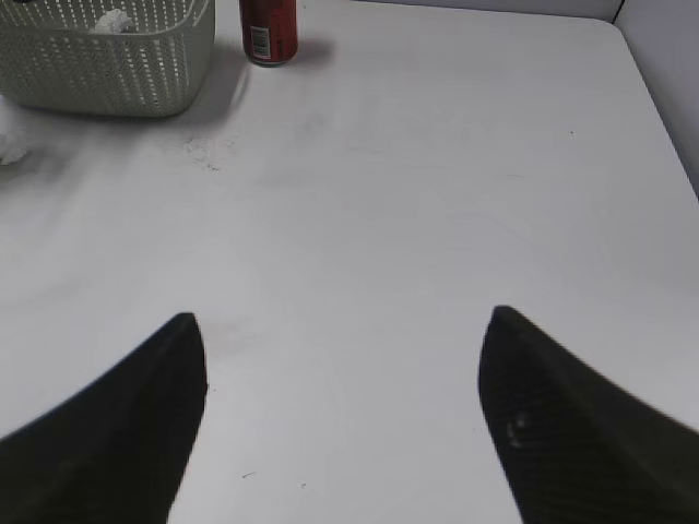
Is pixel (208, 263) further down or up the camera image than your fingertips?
up
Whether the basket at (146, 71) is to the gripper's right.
no
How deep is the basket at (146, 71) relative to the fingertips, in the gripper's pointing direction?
13.9 inches
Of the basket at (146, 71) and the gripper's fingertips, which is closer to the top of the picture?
the basket at (146, 71)
